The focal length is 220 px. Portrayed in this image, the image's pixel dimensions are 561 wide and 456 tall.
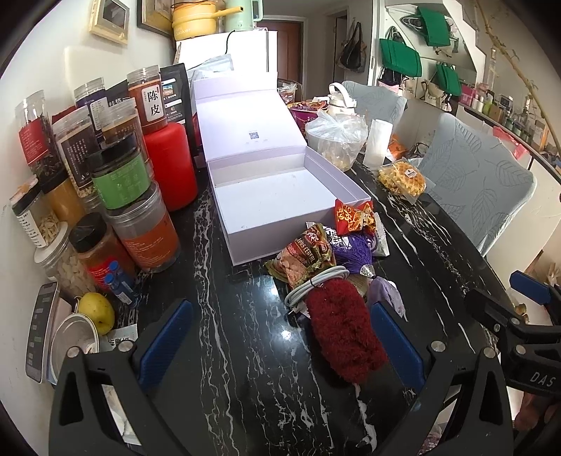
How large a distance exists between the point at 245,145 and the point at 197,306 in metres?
0.328

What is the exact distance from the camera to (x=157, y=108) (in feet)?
0.857

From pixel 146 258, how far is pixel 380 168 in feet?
1.676

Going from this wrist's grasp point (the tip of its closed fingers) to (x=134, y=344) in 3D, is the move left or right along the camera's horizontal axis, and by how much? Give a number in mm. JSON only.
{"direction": "left", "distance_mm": 57}

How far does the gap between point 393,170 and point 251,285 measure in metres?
0.374

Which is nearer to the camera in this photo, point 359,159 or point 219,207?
point 219,207

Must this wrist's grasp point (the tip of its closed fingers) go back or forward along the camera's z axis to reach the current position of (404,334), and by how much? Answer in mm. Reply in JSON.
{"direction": "back", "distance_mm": 57}

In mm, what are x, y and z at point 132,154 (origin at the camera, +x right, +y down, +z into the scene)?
(-164, -93, 186)

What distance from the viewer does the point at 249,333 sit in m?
0.222

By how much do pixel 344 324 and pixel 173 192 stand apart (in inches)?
13.34

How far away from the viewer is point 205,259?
29.7 cm

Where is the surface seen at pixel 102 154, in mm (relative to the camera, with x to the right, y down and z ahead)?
(-184, -86, 155)

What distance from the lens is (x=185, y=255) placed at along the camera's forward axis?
0.988 feet

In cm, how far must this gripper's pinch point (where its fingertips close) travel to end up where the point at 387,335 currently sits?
7.0

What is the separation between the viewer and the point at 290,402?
0.168 m

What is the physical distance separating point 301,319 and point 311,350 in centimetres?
4.0

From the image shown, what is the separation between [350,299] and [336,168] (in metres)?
0.272

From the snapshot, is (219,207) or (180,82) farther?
(180,82)

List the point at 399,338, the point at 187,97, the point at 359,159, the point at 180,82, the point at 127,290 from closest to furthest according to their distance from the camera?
1. the point at 399,338
2. the point at 127,290
3. the point at 180,82
4. the point at 187,97
5. the point at 359,159

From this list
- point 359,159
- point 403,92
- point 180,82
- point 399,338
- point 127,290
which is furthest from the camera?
point 403,92

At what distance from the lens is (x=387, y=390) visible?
167 millimetres

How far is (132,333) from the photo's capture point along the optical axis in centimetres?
20.3

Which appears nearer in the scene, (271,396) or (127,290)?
(271,396)

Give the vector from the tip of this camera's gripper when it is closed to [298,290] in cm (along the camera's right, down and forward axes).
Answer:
(2.0, 1.7, 7.7)

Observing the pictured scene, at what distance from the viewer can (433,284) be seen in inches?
10.18

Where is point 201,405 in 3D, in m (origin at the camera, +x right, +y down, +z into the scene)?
(-0.079, 0.171, 0.159)

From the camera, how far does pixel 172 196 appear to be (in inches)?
13.71
